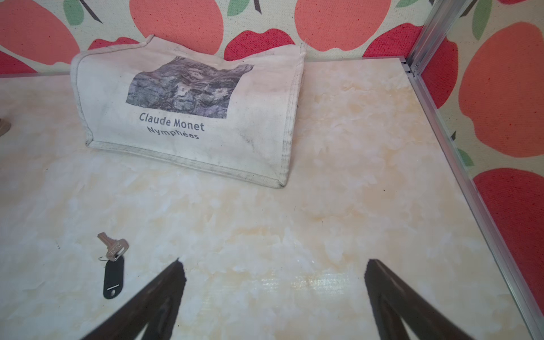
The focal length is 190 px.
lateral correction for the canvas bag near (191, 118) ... left
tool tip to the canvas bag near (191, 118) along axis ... 8 in
